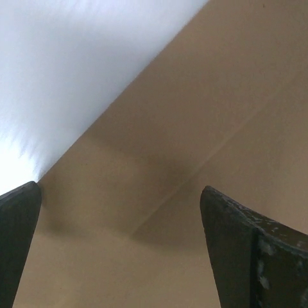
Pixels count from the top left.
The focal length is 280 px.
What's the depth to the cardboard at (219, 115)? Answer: 14.6 centimeters
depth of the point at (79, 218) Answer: 15.2 centimeters
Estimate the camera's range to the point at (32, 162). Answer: 14.2 centimeters
